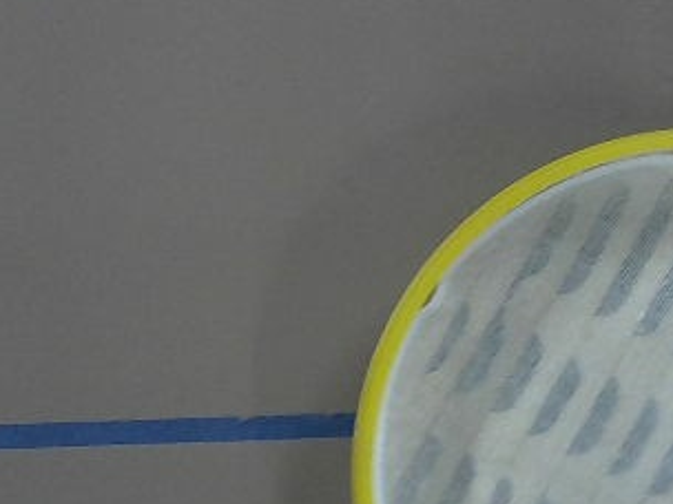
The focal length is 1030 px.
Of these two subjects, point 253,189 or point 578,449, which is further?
point 253,189

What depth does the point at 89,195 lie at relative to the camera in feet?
1.37

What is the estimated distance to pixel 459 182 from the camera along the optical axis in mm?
405

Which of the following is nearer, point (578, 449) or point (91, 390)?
point (578, 449)

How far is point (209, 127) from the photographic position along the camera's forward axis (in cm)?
41.6

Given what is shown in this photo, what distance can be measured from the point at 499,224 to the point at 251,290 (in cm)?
10.4

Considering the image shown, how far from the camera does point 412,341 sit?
0.36 metres

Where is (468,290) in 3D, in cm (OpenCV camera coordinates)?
(4.8, 1.4, 37.2)

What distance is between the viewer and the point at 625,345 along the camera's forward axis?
1.210ft

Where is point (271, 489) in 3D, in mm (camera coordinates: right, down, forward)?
(-26, 93, 398)

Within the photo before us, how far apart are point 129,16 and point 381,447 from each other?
206mm

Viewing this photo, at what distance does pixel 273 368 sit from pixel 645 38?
194mm

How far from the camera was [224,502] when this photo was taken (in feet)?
1.31

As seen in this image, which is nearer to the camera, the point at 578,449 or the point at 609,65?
the point at 578,449

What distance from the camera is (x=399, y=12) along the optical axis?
41.5 cm

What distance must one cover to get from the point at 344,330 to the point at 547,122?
0.11 metres

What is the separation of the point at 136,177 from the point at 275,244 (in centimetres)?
6.3

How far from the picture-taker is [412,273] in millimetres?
403

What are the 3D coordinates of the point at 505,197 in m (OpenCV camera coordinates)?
(0.056, -0.018, 0.341)

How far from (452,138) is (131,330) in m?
0.15

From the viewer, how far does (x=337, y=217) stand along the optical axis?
40.8cm
